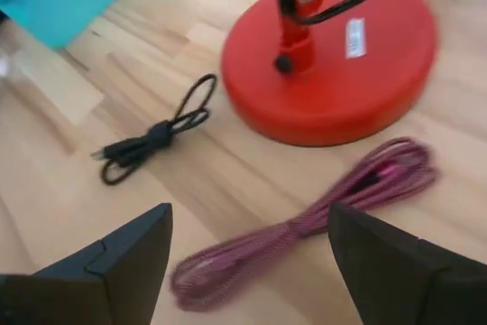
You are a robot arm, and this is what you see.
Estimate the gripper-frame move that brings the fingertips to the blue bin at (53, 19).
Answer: Estimate: 20.5cm to the left, 9.4cm up and 27.0cm forward.
